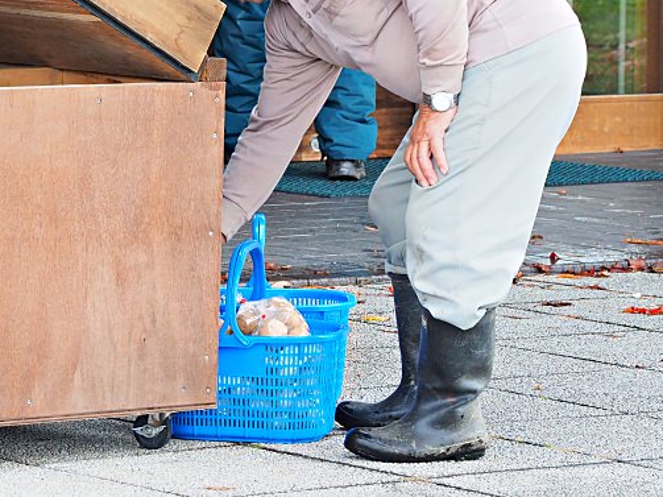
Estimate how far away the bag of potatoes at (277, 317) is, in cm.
742.2
